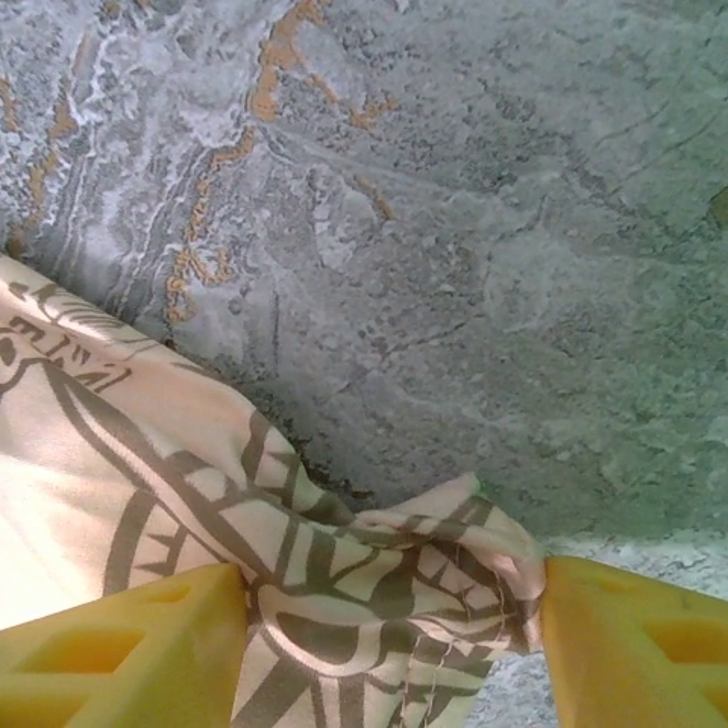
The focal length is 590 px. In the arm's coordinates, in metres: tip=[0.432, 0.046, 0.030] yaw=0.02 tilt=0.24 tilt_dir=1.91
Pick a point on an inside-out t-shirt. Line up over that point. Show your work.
Inside-out t-shirt: pixel (84, 486)
Spot straight below the gripper: (393, 588)
Error right in the picture ≈ -0.049 m
Error up in the picture ≈ 0.017 m
Picture right, in the arm's axes = (cos(yaw), sin(yaw)) = (cos(0.02), sin(0.02)) = (1.000, 0.020)
Picture up, in the arm's axes = (-sin(yaw), cos(yaw)) = (-0.020, 1.000)
Move = error right * picture right + error up * picture up = -0.049 * (1.000, 0.020) + 0.017 * (-0.020, 1.000) = (-0.049, 0.016) m
New position = tip + move = (0.432, 0.046) + (-0.049, 0.016) = (0.383, 0.062) m
Length of the move = sqrt((-0.049)^2 + 0.016^2) = 0.052 m
Lined up already (within 0.02 m)? 0.052 >= 0.02, so no
